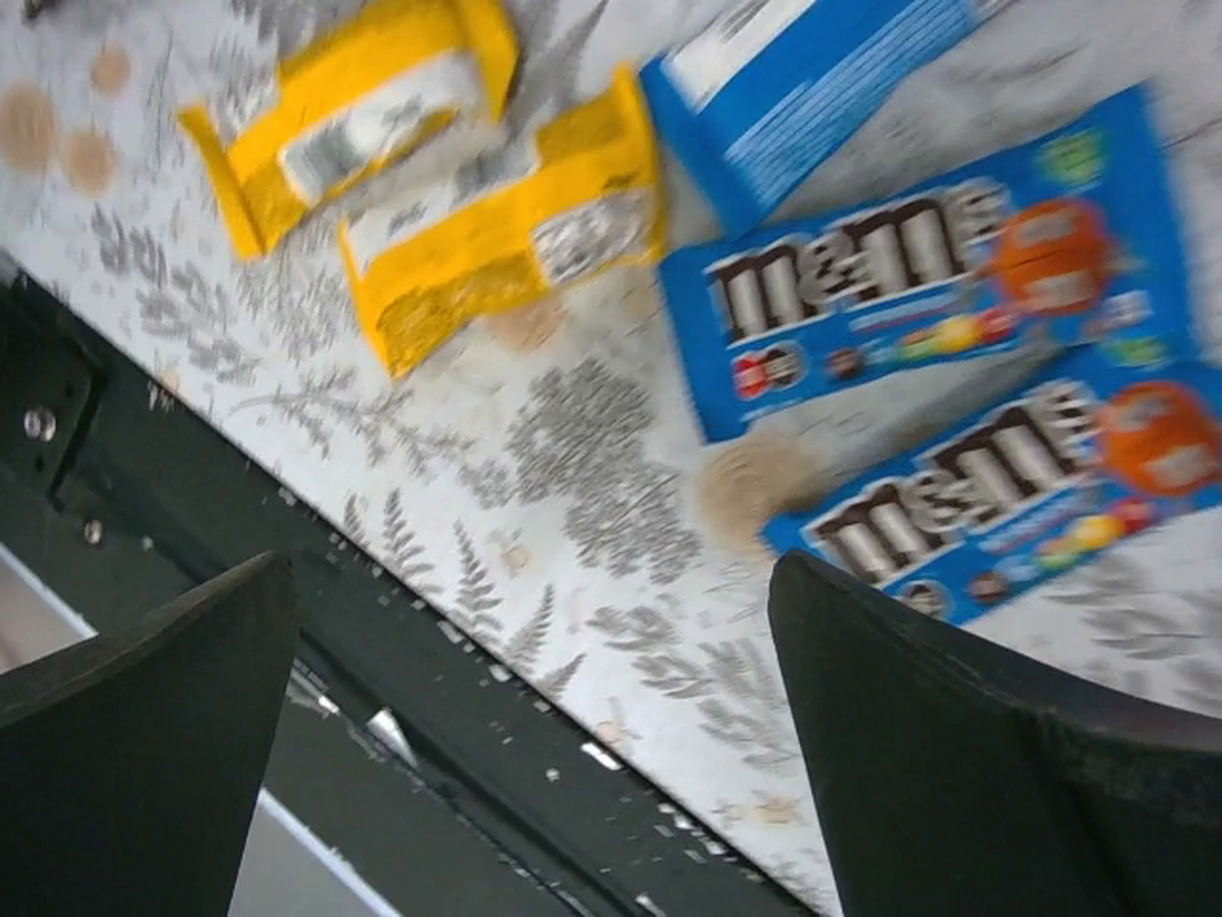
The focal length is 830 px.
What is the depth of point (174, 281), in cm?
34.9
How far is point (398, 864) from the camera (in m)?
0.342
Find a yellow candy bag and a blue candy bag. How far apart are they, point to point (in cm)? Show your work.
Yellow candy bag: pixel (543, 214), depth ≈ 26.6 cm
Blue candy bag: pixel (1026, 253), depth ≈ 22.0 cm
Gap in the image plane ≈ 13.1 cm
Depth gap = 26.6 - 22.0 = 4.6 cm
Distance = √(gap in the image plane² + depth gap²) = √(13.1² + 4.6²) = 13.9 cm
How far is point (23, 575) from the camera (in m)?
0.396
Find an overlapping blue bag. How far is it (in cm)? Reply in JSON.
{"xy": [779, 81], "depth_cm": 24.0}
